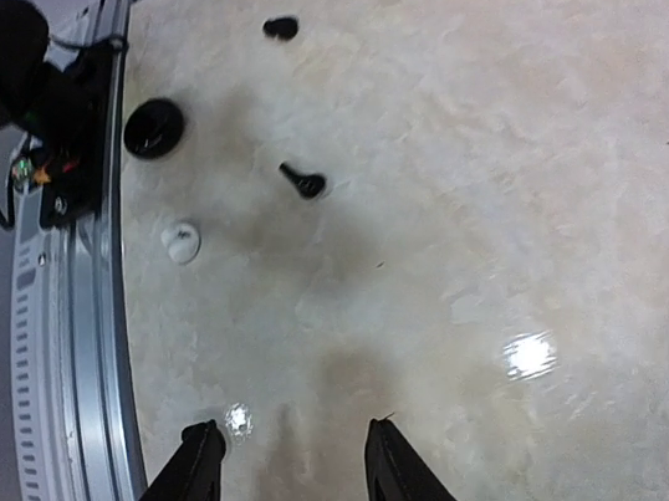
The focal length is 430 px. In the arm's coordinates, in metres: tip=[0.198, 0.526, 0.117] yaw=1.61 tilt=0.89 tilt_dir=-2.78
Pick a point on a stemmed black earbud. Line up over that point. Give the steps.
Stemmed black earbud: at (305, 182)
Spot straight below the gripper: (374, 413)
Offset right in the image ~ -0.029 m
Offset up in the image ~ 0.124 m
Image right, in the arm's axes = (cos(yaw), sin(yaw)) = (cos(1.61), sin(1.61)) = (-0.039, 0.999)
Image up, in the arm's axes = (-sin(yaw), cos(yaw)) = (-0.999, -0.039)
Move = offset right * image right + offset up * image up = -0.029 * (-0.039, 0.999) + 0.124 * (-0.999, -0.039) = (-0.123, -0.034) m
Target = tip + move = (0.198, 0.526) + (-0.123, -0.034) = (0.075, 0.492) m
Length of the move = sqrt((-0.123)**2 + (-0.034)**2) = 0.128 m
Lined up before moving (within 0.02 m)? 0.128 >= 0.02, so no
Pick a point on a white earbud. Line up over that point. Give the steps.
White earbud: at (180, 240)
Spot straight below the gripper: (374, 413)
Offset right in the image ~ -0.111 m
Offset up in the image ~ 0.102 m
Image right, in the arm's axes = (cos(yaw), sin(yaw)) = (cos(1.61), sin(1.61)) = (-0.039, 0.999)
Image up, in the arm's axes = (-sin(yaw), cos(yaw)) = (-0.999, -0.039)
Move = offset right * image right + offset up * image up = -0.111 * (-0.039, 0.999) + 0.102 * (-0.999, -0.039) = (-0.098, -0.115) m
Target = tip + move = (0.198, 0.526) + (-0.098, -0.115) = (0.100, 0.411) m
Length of the move = sqrt((-0.098)**2 + (-0.115)**2) = 0.151 m
Lined up before moving (within 0.02 m)? 0.151 >= 0.02, so no
